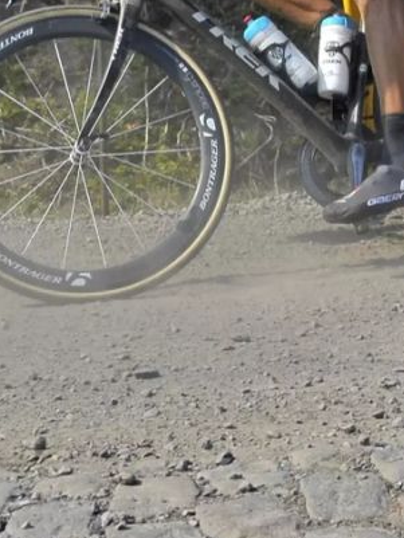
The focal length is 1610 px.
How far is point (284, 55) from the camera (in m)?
5.758
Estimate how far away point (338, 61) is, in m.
5.711
